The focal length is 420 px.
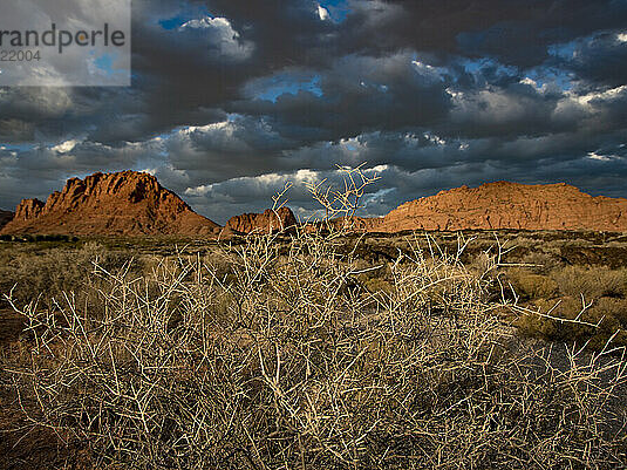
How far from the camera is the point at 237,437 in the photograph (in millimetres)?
2178

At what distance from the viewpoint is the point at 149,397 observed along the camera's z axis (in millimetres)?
2311

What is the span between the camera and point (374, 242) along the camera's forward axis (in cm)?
3205

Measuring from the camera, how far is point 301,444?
6.65ft

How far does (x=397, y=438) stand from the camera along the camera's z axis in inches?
92.1

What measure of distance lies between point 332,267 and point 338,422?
0.94 meters

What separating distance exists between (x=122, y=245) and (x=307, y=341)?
138 ft

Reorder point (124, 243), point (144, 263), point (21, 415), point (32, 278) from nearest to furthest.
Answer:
point (21, 415)
point (32, 278)
point (144, 263)
point (124, 243)

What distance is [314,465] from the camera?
2.11m

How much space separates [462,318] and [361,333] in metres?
0.92

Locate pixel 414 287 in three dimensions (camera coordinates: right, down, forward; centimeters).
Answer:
(63, 33, 261)

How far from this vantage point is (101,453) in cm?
260

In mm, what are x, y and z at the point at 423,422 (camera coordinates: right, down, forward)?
(609, 1039, 2324)

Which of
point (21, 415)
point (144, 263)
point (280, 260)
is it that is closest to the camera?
point (280, 260)

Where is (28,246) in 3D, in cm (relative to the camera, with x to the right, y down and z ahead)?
(-2013, 84, 2914)

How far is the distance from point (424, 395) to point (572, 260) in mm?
19855

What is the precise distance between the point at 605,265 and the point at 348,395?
1915 centimetres

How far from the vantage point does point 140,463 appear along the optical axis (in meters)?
2.24

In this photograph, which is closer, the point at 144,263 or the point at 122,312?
the point at 122,312

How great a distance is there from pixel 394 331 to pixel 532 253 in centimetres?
1971

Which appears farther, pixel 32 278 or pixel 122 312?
pixel 32 278

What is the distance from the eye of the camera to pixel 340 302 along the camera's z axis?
9.03ft

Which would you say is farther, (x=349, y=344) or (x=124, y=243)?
(x=124, y=243)
